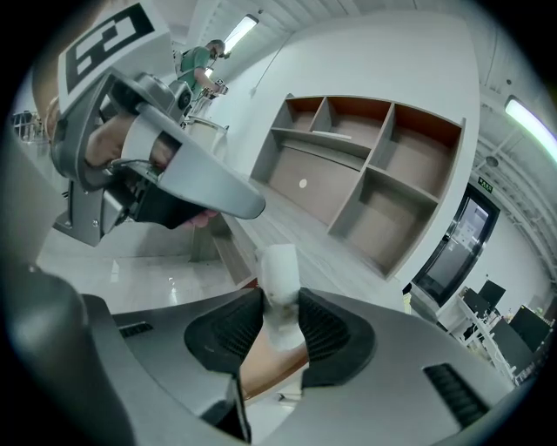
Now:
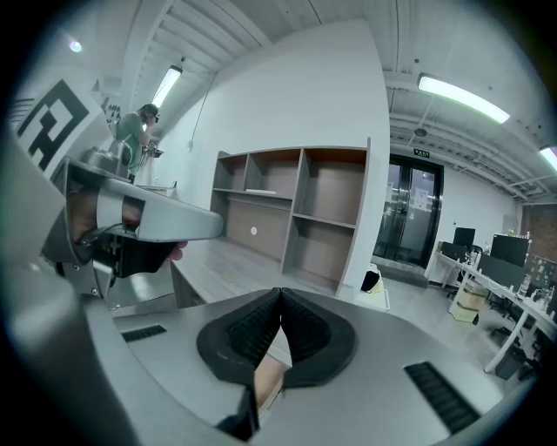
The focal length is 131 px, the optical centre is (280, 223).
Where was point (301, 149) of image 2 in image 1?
[392, 103]
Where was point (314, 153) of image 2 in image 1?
[402, 115]
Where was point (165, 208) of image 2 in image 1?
moved
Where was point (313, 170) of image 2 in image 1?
[395, 134]
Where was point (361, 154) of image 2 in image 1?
[455, 131]
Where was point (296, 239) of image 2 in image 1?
[354, 204]
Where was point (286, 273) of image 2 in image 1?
[333, 237]
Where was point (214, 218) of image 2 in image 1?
moved
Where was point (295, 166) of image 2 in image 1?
[374, 125]
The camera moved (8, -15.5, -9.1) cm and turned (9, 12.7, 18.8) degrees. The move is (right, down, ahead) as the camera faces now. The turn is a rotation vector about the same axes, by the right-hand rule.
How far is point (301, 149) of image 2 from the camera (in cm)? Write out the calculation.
Match in image 1: (392, 103)
Lens distortion: too large to triangulate
Depth ≈ 49.7 cm
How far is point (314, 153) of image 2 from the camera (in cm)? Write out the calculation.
Match in image 1: (402, 115)
Lens distortion: too large to triangulate
Depth ≈ 51.8 cm
